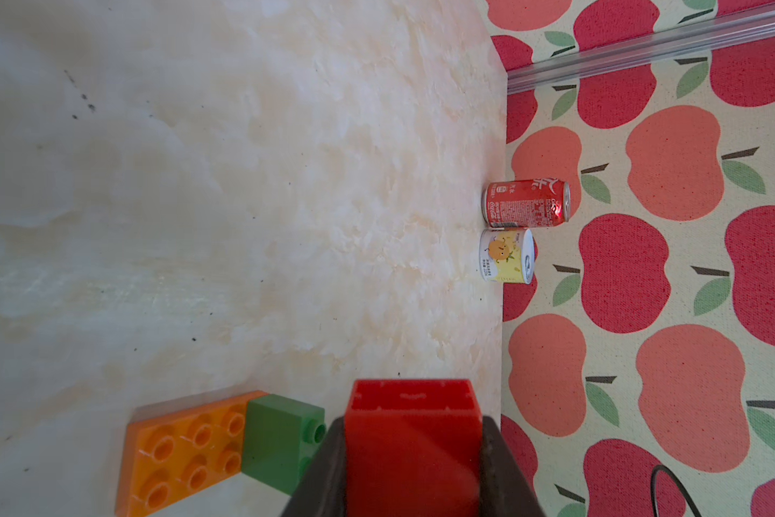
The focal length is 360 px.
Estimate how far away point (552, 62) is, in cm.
72.3
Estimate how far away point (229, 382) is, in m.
0.184
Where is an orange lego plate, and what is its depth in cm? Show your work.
Position in the image: (183, 448)
Endpoints: (172, 413), (207, 487)
Apparent span = √((207 - 172)² + (487 - 413)²) = 82 px
Real span ≈ 3.6 cm
Distance from the camera = focal length · real span / apparent span = 360 · 3.6 / 82 = 15.8 cm
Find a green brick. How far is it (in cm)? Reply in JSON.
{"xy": [283, 421], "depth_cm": 16.9}
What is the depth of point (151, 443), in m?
0.142
